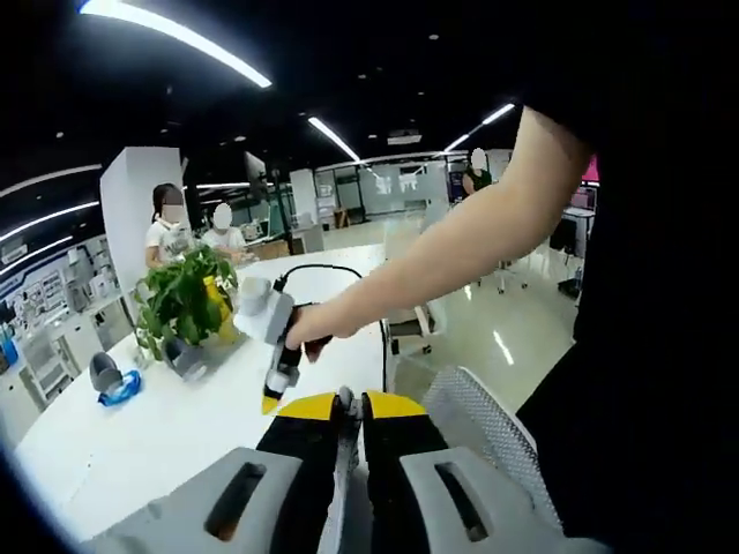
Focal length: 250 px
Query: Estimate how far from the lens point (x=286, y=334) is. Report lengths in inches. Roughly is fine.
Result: 11 in.
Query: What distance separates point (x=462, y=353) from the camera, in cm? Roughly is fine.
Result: 181 cm.
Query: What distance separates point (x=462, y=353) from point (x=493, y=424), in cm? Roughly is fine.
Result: 189 cm.
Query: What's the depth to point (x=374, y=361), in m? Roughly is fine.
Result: 0.50 m.
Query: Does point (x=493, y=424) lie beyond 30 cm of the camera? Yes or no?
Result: No.
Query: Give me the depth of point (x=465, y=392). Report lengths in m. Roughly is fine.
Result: 0.18 m.
